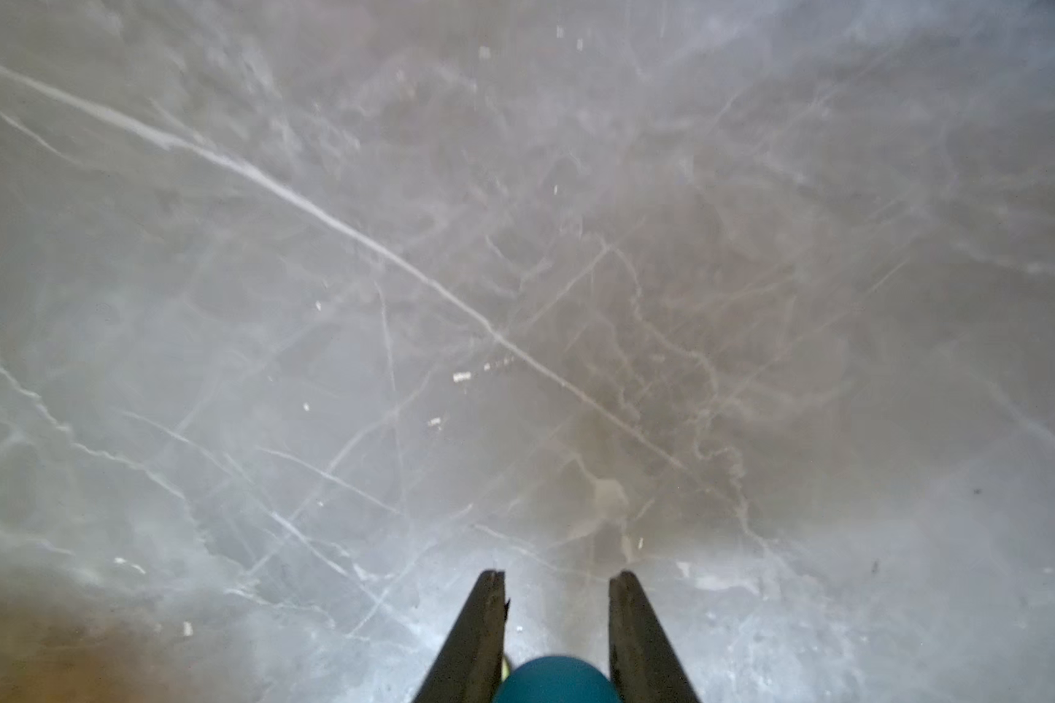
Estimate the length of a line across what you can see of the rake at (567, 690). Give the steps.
Actual span ≈ 1.8 cm
Edges: (497, 690), (615, 690)
Apparent span = 615 − 497 = 118 px
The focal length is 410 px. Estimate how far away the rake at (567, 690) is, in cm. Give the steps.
Distance = focal length × actual span ÷ apparent span = 410 × 1.8 ÷ 118 = 6.3 cm
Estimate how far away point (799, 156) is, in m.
0.144
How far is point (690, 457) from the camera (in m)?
0.139
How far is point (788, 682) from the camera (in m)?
0.131
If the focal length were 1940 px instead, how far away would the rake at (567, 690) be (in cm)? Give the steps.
Distance = focal length × actual span ÷ apparent span = 1940 × 1.8 ÷ 118 = 29.6 cm
